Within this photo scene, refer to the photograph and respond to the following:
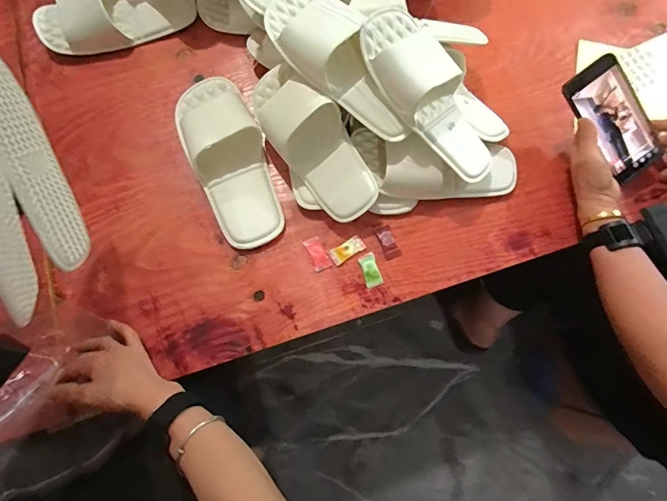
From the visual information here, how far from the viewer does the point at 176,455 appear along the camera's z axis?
0.396 metres

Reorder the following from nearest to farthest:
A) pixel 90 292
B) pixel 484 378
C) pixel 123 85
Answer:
1. pixel 90 292
2. pixel 123 85
3. pixel 484 378

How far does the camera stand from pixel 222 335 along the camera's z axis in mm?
522

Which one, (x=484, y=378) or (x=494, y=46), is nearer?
(x=494, y=46)

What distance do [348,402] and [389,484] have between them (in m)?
0.193

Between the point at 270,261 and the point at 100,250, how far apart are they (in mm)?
227

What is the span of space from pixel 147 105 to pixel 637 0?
30.49 inches

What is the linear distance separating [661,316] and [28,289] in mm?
626

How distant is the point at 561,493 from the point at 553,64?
2.814 ft

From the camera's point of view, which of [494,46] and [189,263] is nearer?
[189,263]

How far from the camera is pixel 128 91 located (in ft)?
1.977

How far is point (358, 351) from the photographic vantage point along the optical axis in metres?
0.988

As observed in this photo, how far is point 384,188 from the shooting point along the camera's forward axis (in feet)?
1.765

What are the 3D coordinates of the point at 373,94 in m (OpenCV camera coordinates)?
(0.049, -0.193, 0.505)

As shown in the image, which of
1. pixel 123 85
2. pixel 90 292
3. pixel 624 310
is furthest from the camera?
pixel 123 85

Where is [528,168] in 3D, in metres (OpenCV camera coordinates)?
(0.273, -0.116, 0.574)

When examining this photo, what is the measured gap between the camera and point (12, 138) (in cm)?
36.5

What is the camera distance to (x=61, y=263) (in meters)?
0.409

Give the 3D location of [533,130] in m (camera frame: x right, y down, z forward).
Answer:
(0.289, -0.173, 0.589)

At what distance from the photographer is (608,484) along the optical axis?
86.9 centimetres

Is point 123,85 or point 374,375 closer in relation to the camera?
point 123,85

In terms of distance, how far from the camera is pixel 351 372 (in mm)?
975

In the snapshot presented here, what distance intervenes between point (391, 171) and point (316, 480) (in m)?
0.724
